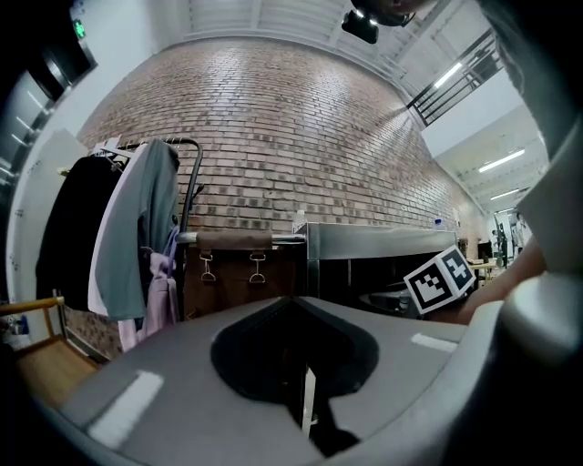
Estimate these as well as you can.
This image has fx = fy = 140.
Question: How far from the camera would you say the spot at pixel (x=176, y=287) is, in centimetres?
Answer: 36.4 cm

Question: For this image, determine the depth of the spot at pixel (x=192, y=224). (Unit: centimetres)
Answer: 63.9 cm

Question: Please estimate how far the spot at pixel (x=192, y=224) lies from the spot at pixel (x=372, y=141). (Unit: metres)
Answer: 1.666 m

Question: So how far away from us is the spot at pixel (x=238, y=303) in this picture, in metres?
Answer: 0.258 m

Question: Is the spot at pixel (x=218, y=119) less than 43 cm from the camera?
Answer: No

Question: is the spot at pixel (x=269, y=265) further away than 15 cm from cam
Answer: Yes

